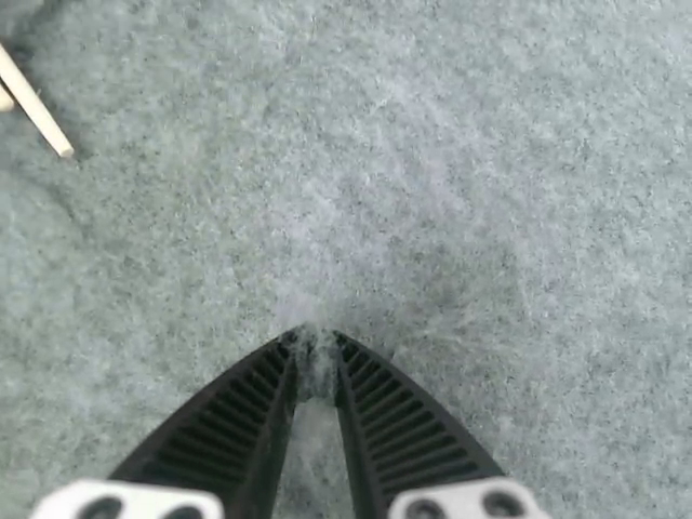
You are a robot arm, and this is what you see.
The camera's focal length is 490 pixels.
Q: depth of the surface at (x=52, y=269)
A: About 143 mm.
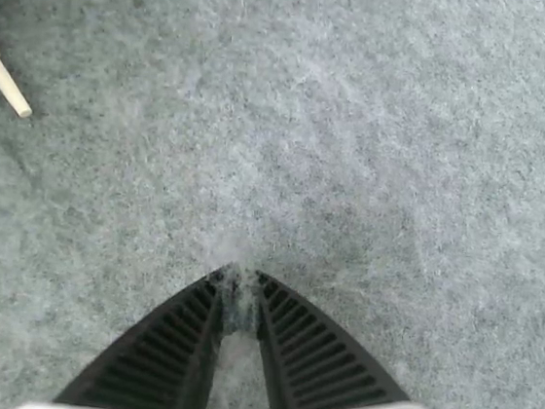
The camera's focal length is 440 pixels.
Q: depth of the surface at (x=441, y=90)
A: About 233 mm.
